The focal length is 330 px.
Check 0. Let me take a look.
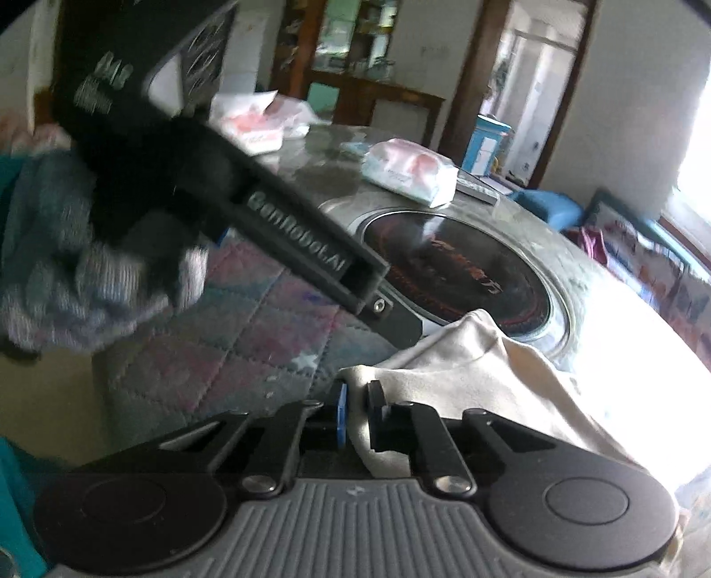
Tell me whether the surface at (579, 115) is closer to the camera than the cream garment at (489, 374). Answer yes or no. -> no
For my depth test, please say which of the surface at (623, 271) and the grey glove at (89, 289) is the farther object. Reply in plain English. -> The surface at (623, 271) is deeper.
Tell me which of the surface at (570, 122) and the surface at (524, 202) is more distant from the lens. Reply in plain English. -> The surface at (570, 122) is deeper.
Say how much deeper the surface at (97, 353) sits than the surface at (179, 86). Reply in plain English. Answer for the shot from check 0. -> About 6.6 cm.
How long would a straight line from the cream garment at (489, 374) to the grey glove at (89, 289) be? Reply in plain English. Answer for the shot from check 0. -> Straight line: 21.7 cm.
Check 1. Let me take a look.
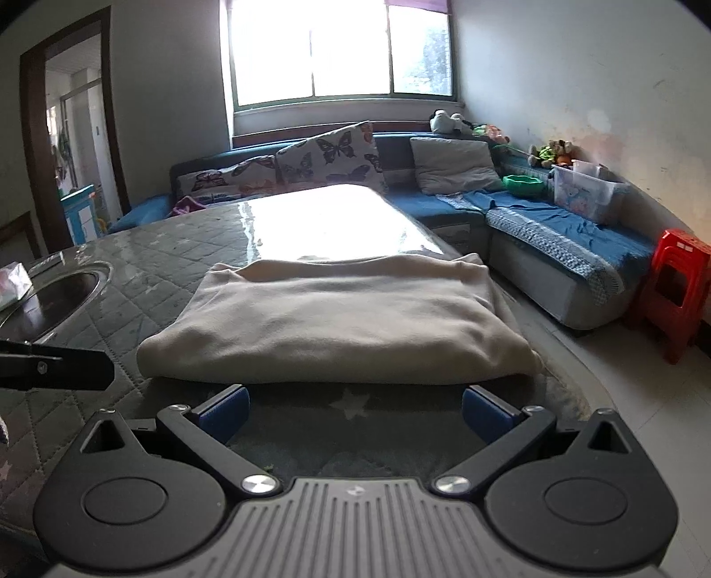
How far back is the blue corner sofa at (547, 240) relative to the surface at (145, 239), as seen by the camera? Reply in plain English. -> 73.3 cm, approximately.
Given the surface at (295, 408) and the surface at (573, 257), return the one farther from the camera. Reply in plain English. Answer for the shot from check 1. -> The surface at (573, 257) is the more distant one.
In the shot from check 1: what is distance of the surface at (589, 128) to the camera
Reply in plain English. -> 144.9 cm or so.
